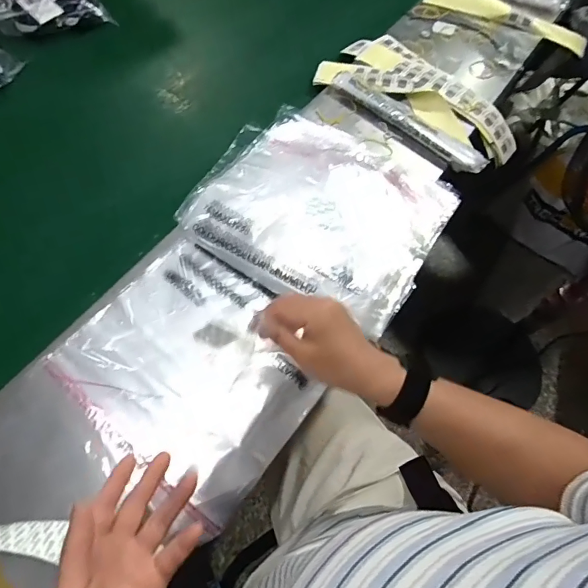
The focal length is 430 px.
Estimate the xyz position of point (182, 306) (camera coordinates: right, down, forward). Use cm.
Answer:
(-13.3, 1.4, 50.4)

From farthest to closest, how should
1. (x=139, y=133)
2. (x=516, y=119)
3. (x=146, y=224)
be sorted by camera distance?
(x=516, y=119)
(x=139, y=133)
(x=146, y=224)

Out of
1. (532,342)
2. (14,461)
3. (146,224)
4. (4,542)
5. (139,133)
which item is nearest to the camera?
(4,542)

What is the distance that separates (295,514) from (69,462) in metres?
0.276

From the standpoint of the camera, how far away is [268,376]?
0.468 m

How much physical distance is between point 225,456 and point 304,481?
0.169 m

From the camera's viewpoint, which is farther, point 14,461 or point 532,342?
point 532,342

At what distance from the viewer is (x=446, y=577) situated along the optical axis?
0.641ft

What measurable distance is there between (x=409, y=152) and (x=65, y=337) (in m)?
0.528

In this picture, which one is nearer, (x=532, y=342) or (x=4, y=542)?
(x=4, y=542)

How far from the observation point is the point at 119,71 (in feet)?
2.368

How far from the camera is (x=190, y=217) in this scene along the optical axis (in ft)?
1.736

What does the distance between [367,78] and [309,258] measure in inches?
15.38

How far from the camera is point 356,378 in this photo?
1.212 feet

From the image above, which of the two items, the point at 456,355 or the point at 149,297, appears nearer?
the point at 149,297

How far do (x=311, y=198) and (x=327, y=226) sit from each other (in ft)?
0.135

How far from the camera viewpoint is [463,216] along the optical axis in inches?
55.15

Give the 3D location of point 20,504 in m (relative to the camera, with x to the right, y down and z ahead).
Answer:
(-0.262, 0.200, 0.413)

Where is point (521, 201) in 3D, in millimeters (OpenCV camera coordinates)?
(715, -294, 1364)

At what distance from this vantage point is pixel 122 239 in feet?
1.829

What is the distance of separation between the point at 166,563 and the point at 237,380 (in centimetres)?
17.7

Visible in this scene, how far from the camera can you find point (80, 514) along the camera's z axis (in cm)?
30.0

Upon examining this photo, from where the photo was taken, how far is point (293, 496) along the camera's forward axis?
565 millimetres
